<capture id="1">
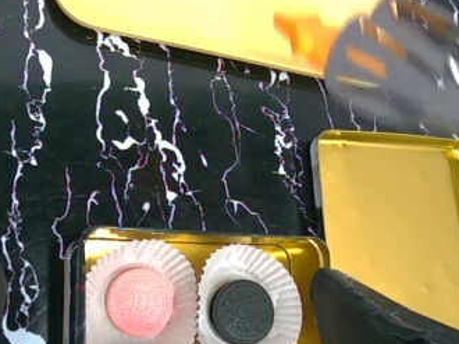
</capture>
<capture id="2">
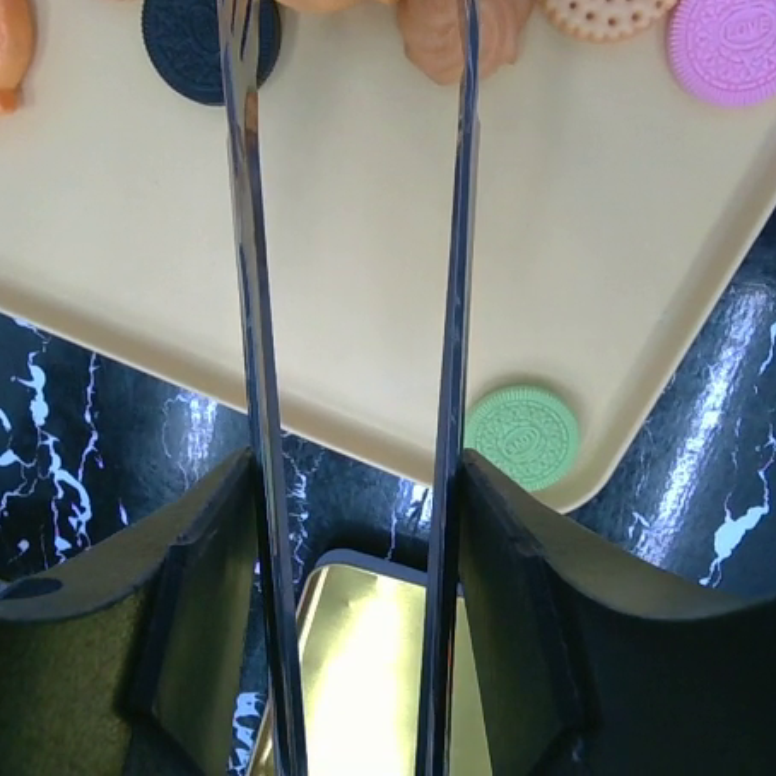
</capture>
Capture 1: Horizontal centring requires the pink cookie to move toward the right.
